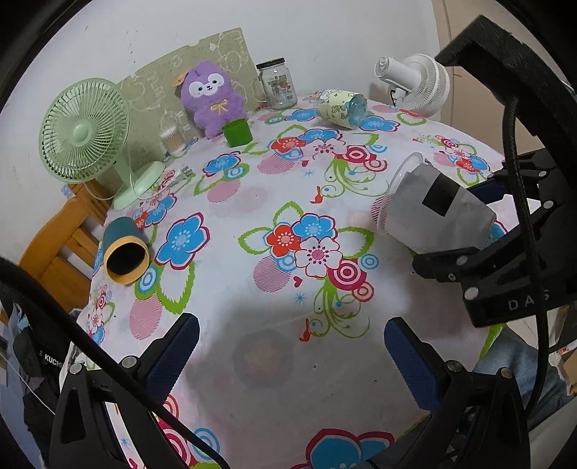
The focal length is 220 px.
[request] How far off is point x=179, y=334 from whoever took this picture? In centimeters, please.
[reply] 8.6 cm.
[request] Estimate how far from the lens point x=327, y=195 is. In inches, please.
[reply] 9.3 in.
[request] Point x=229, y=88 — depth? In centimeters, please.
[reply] 42.6 cm.
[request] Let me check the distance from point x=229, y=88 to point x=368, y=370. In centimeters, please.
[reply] 60.6 cm.
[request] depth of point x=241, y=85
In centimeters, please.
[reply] 49.8 cm.
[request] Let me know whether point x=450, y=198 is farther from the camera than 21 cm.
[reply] No.
